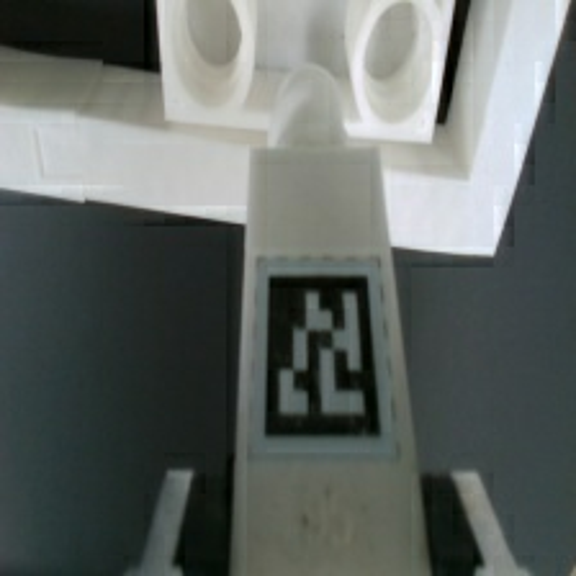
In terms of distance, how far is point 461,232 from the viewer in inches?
6.76

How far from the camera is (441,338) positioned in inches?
9.09

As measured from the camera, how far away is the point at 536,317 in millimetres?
227

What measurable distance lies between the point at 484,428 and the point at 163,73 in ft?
0.73

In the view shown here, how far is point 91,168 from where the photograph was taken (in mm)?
157

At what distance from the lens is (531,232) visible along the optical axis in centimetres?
20.8

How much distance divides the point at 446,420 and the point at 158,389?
17.6 cm

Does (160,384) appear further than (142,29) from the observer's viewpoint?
Yes

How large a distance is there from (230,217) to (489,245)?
0.11 meters

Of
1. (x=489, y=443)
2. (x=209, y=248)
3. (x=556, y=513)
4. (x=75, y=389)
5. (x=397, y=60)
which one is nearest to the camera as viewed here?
(x=397, y=60)

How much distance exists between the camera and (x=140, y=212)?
0.652 ft

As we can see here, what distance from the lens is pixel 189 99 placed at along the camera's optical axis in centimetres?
15.0

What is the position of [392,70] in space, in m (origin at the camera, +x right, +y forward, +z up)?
(0.042, 0.172, 0.051)

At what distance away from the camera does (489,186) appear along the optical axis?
164 mm

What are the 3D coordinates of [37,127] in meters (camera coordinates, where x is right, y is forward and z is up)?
(-0.094, 0.151, 0.033)

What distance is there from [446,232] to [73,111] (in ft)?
0.49

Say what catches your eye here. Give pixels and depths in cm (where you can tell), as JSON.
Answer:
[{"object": "leg", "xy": [322, 309]}, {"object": "seat", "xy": [289, 39], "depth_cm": 17.0}]

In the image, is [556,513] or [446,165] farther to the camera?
[556,513]
